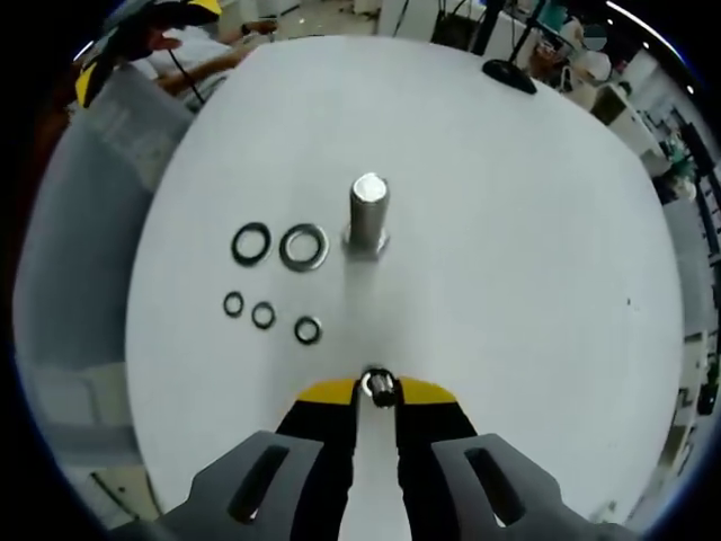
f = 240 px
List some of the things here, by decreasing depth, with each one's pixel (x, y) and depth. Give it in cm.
1. black rubber ring: [261, 228]; 16.4 cm
2. black rubber ring: [322, 248]; 16.2 cm
3. large silver bolt: [366, 236]; 13.5 cm

